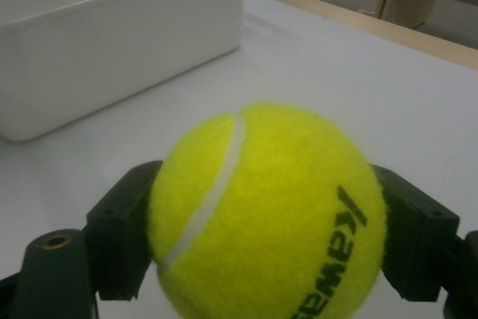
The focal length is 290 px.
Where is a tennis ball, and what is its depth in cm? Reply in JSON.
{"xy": [268, 229], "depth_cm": 5.9}
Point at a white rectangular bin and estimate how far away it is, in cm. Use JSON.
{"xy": [53, 57], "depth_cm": 22.2}
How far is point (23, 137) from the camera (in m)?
0.24
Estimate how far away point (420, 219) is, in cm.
6.8
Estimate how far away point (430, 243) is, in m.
0.07
